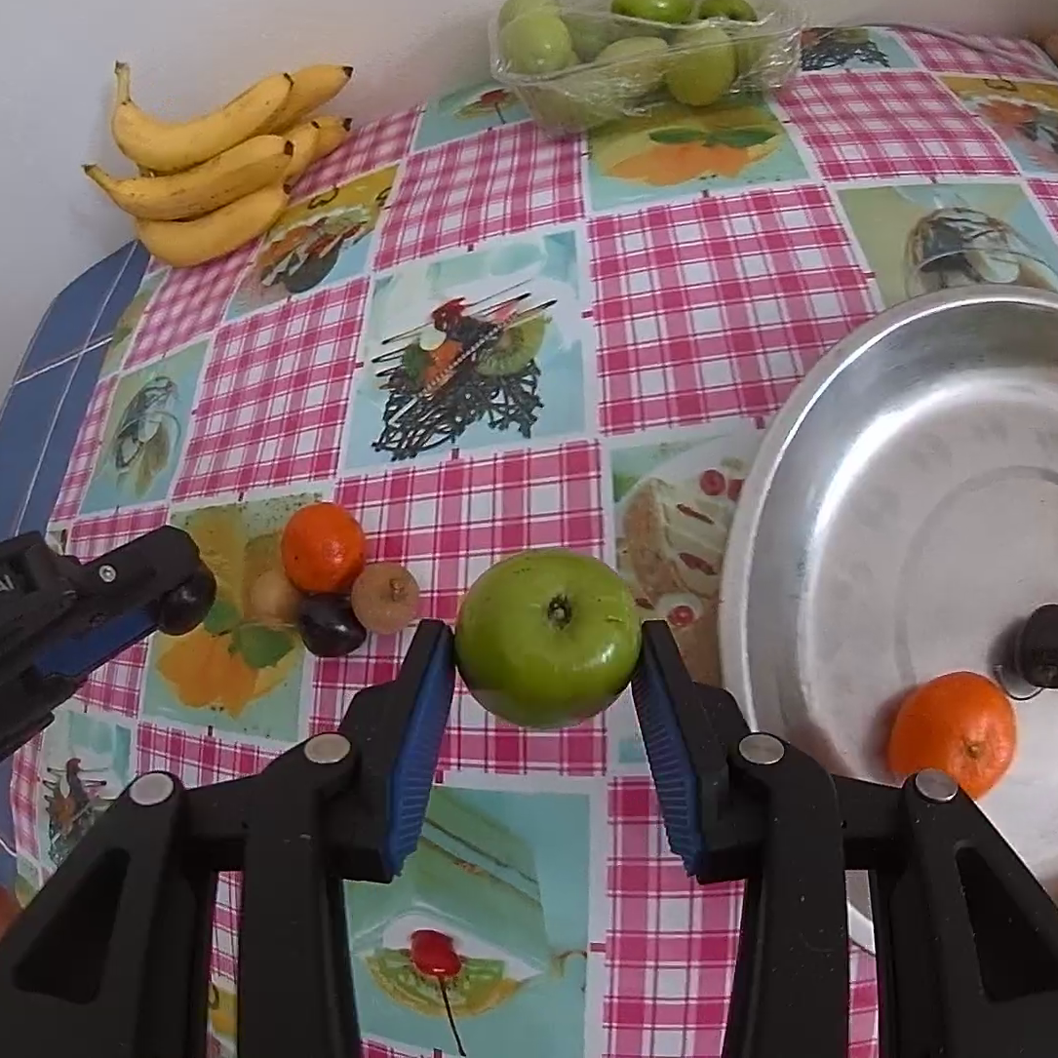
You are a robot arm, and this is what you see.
(1) Across, is the glossy green apple bigger than 7 cm? Return a boolean.
Solution: False
(2) Can you estimate how far the metal bowl seen at column 818, row 415 is from the glossy green apple seen at column 547, row 642? I need it in cm. Round it. Leave out the unit.
Solution: 13
